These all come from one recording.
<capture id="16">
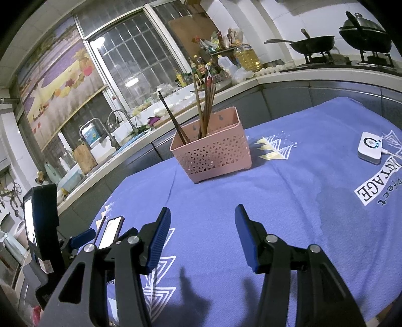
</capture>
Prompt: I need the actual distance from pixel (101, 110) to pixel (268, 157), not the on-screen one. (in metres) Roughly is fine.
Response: About 1.46 m

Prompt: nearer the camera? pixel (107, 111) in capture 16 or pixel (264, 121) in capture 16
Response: Pixel (264, 121) in capture 16

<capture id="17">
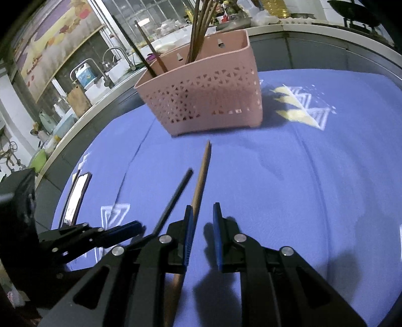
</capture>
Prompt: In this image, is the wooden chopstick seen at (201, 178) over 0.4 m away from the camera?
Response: No

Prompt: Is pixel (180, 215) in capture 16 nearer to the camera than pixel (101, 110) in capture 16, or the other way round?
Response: Pixel (180, 215) in capture 16

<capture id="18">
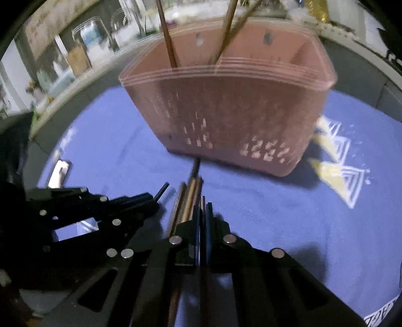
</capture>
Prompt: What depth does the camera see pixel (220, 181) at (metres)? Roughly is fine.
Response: About 0.16 m

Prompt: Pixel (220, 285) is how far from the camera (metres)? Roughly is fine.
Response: About 0.11 m

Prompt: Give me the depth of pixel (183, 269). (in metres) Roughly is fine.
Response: About 0.06 m

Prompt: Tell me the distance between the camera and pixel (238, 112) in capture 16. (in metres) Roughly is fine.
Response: About 0.87 m

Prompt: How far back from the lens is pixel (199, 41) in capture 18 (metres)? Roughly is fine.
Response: About 0.13 m

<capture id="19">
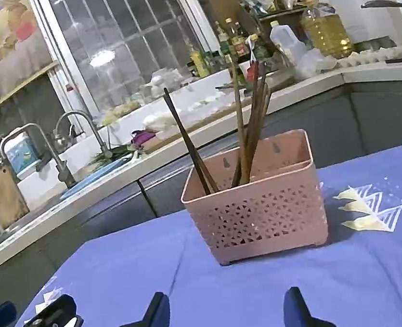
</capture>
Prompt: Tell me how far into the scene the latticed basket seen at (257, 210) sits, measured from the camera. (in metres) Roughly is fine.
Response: About 0.33 m

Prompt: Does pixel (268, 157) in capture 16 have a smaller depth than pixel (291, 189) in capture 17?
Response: No

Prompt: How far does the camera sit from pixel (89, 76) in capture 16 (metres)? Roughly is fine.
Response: About 0.95 m

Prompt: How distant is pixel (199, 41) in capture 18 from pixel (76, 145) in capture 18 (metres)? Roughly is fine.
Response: About 0.35 m

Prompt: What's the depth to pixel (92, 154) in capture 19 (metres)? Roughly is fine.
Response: About 1.31 m

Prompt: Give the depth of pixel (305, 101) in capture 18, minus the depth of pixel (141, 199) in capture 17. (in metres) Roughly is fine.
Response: -0.13 m

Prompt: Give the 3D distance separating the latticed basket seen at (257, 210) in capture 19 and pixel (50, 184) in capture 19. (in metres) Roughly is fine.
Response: About 1.24 m

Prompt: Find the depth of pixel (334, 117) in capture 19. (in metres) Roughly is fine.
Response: About 0.93 m

